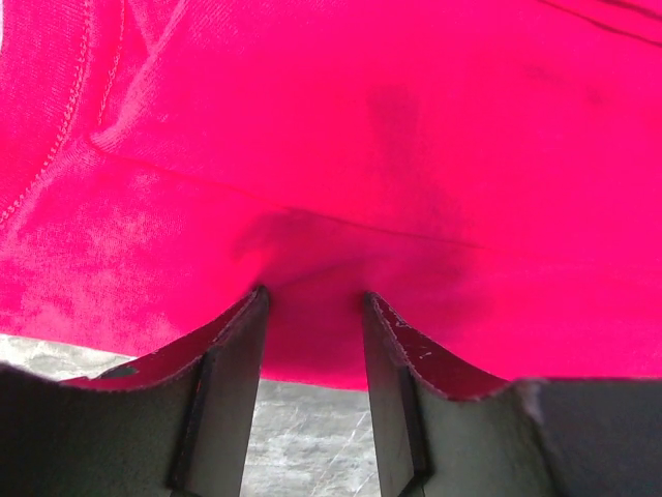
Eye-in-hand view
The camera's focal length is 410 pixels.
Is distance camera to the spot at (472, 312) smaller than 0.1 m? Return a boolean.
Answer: False
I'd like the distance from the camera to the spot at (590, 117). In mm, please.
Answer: 128 mm, roughly.
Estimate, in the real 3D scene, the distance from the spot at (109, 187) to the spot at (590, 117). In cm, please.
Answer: Roughly 15.3 cm.
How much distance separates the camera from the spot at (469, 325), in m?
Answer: Around 0.159 m.
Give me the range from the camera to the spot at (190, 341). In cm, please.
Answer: 9.4 cm.
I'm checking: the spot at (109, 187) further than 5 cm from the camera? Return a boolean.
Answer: True
